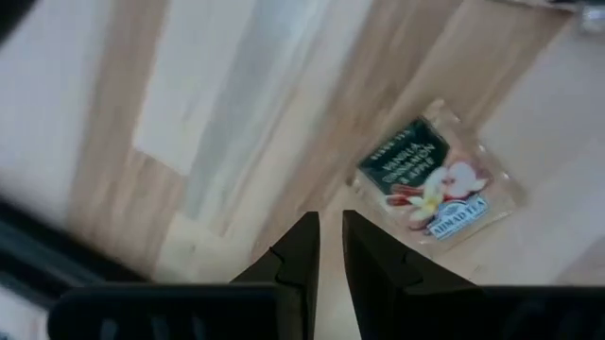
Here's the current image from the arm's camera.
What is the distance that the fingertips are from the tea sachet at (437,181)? 8.8 centimeters
